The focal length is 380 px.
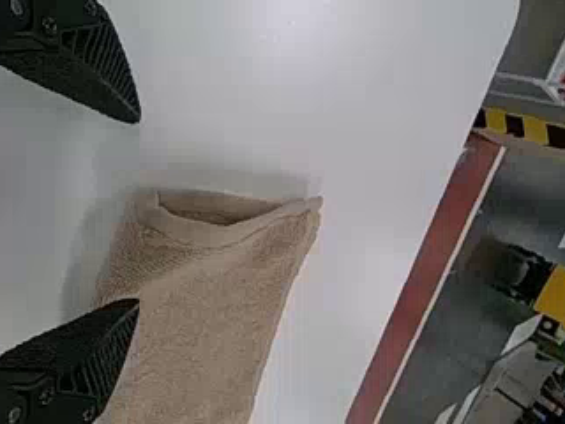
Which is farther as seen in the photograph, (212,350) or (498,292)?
(498,292)

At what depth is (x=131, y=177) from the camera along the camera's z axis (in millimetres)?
223

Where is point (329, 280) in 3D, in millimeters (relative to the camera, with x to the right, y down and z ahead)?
(47, 68, 381)

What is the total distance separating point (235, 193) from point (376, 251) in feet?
0.69

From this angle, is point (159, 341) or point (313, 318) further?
point (313, 318)

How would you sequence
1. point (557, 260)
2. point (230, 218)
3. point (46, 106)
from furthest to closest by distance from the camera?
point (557, 260)
point (230, 218)
point (46, 106)

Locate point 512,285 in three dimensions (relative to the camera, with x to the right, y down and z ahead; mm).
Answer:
(2705, 861, 4423)

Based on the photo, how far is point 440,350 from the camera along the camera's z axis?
371.8cm

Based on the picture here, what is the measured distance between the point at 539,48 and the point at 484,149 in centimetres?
84.4

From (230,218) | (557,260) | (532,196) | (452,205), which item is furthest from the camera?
(557,260)

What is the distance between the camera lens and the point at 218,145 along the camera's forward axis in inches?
9.73

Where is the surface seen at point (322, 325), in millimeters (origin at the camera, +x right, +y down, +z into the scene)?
(42, 122, 408)

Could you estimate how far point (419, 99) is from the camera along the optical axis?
13.90 inches

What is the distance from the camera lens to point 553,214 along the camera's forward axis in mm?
4638

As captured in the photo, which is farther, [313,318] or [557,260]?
[557,260]

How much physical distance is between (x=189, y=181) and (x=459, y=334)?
438.8 cm

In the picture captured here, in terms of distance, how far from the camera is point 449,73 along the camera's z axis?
14.43 inches

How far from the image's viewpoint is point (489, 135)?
2171mm

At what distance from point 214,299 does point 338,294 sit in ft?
0.53

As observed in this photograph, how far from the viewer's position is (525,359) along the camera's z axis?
7217mm

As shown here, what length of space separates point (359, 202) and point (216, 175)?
0.16 meters

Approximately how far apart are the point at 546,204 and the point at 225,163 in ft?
16.14

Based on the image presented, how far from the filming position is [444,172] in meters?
0.44
